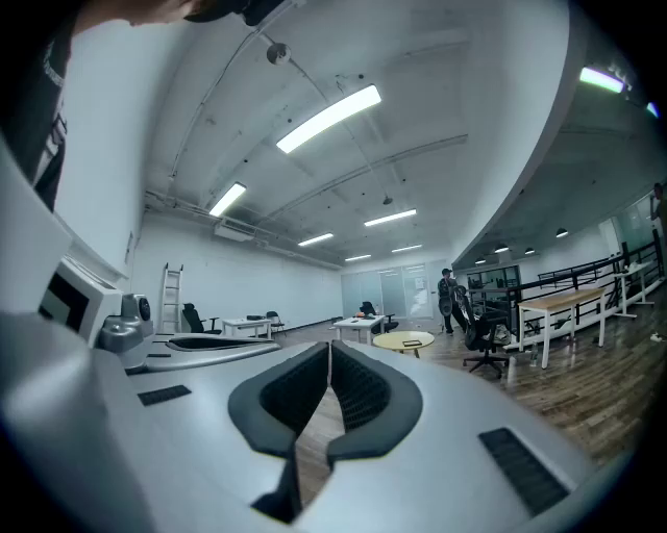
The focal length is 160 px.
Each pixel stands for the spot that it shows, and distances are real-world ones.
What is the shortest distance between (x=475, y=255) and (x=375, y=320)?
7306mm

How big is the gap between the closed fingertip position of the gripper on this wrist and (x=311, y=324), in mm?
6694

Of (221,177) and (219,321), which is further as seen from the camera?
(219,321)

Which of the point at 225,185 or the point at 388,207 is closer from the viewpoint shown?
the point at 225,185

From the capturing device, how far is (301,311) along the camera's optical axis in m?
6.022

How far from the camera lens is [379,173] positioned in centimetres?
308.5

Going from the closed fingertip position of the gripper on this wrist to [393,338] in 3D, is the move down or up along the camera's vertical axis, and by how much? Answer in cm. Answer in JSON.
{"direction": "down", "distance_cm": 72.8}

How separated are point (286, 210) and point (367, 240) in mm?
4401

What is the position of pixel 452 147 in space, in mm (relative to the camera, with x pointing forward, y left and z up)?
(2123, -2279, 2190)

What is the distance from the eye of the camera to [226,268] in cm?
403.0

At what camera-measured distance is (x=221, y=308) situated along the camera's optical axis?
3.693m

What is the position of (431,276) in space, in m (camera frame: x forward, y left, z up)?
(5.909, -4.175, -0.522)

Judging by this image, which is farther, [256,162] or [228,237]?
[228,237]

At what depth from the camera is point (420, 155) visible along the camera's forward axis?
2484 mm

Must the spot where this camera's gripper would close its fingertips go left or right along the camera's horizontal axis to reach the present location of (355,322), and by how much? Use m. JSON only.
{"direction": "right", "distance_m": 0.403}

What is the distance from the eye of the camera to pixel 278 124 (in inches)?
67.85

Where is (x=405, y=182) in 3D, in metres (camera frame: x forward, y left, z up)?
(3.356, -1.794, 1.953)

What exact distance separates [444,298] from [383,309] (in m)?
3.640

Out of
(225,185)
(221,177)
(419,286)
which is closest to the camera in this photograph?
(221,177)

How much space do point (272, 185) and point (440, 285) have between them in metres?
4.417

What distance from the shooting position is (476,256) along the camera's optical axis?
605.4cm

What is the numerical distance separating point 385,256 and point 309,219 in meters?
3.784

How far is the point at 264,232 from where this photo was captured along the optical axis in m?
4.593

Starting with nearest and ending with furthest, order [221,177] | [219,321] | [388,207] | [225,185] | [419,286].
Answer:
[221,177]
[225,185]
[219,321]
[388,207]
[419,286]

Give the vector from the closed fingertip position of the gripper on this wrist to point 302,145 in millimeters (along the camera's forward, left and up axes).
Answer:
(2052, 446, 1947)

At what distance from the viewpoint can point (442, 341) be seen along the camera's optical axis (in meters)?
2.840

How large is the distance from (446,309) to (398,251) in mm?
3777
